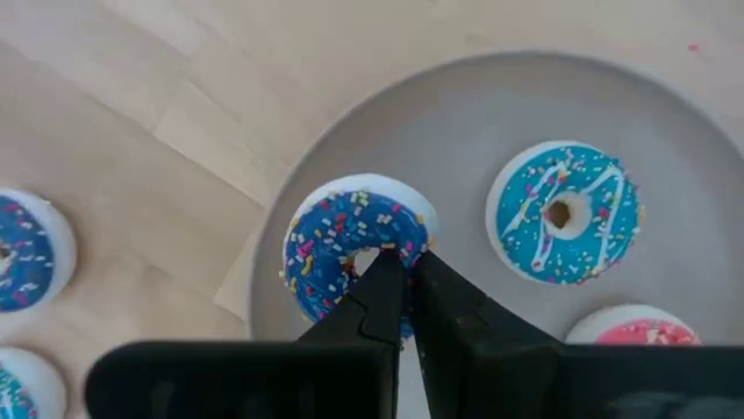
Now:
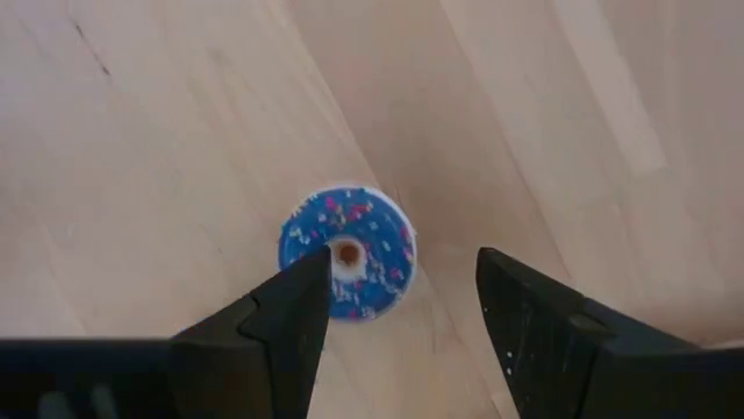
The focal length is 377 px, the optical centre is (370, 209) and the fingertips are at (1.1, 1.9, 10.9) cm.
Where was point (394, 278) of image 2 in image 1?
[24, 248]
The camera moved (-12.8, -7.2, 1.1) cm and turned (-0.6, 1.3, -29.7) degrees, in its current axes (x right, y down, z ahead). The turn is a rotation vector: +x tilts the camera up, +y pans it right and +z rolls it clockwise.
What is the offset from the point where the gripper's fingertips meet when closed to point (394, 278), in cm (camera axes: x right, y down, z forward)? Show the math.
Match in image 1: (24, 248)
Lens distortion: small
With the camera's turn undone = (24, 248) rotated by (0.6, -1.3, 29.7) degrees = (36, 62)
Parallax in x = 36 - 394 = -358 px
Pixels from centre = 36 - 370 = -334 px
Depth = (focal length · move right - pixels from centre · move ahead) / parallax = (377 · (-12.8) - (-334) · 1.1) / (-358) = (-4825.6 - (-367.4)) / (-358) = -4458.2 / (-358) = 12.5 cm
Right of the camera = (x - centre x) · depth / focal length = (394 - 370) · 12.5 / 377 = 0.8 cm
Down from the camera = (y - centre y) · depth / focal length = (278 - 209) · 12.5 / 377 = 2.3 cm
From the fingertips = (right, down, depth) - fingertips = (0.8, 2.3, 12.5) - (1.1, 1.9, 10.9) = (-0.3, 0.4, 1.6) cm
Between the fingers? maybe
